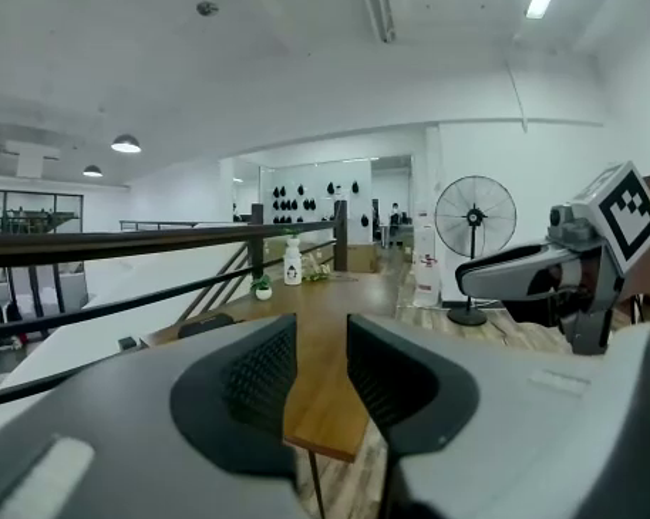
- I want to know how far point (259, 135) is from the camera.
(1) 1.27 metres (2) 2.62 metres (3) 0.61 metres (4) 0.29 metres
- 2
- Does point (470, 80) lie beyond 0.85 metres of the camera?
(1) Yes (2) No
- 1
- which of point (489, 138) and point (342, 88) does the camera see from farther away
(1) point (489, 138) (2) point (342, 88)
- 2
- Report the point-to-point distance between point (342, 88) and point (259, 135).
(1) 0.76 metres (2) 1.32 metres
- 2
